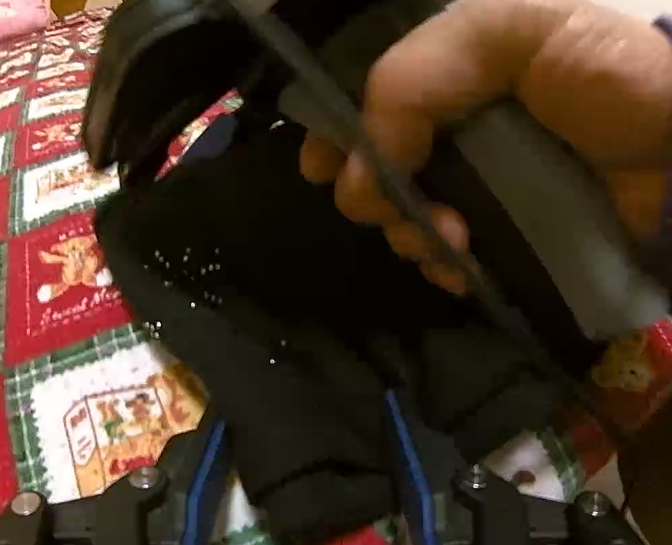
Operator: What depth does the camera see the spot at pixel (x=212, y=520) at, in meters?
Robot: ~0.078 m
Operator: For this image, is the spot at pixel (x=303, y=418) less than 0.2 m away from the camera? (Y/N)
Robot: Y
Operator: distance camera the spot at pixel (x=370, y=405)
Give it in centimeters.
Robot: ~11.9 cm
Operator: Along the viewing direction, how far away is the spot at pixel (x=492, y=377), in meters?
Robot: ~0.110 m
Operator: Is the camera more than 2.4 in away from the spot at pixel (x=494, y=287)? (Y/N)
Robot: Y
